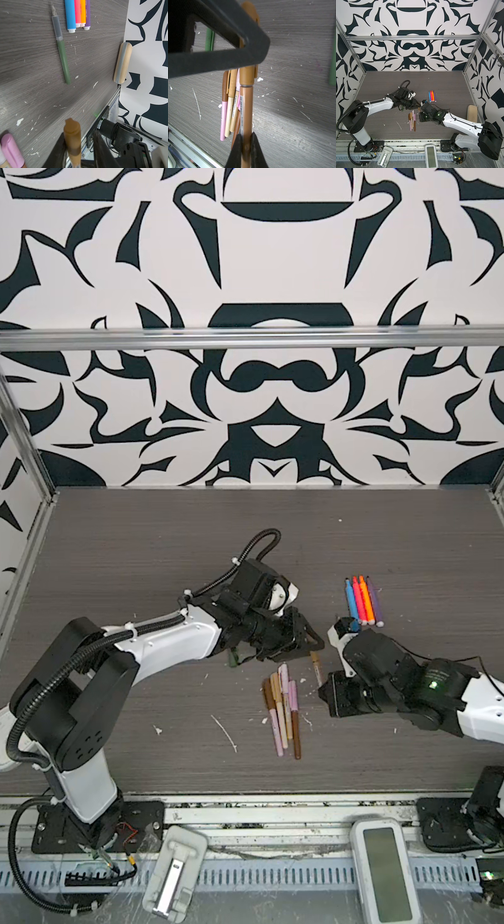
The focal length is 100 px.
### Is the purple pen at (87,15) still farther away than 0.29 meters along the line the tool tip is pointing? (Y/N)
N.

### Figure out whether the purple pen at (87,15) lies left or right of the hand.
Right, that's it.

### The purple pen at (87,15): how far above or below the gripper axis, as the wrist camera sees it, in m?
Around 0.113 meters up, I think.

